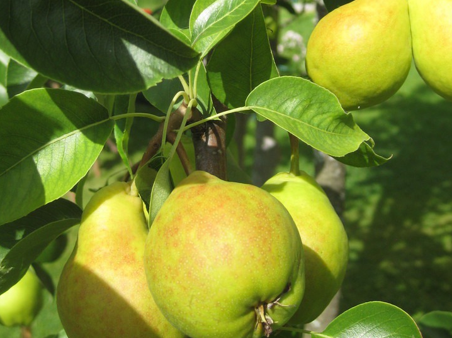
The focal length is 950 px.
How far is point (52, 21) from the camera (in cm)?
42.0
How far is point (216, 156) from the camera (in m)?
0.488
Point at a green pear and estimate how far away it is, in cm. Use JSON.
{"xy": [115, 291], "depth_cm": 45.0}
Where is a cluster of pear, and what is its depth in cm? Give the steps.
Location: (197, 270)
Opposite edges: (58, 308), (342, 229)
Span in the image = √((342 − 58)² + (308 − 229)²) = 295 px
Physical span ≈ 13.6 cm
Depth = focal length × physical span / span in the image = 950 × 13.6 / 295 = 43.8 cm
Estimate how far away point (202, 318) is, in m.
0.408
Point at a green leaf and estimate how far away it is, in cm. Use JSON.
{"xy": [60, 19], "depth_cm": 42.0}
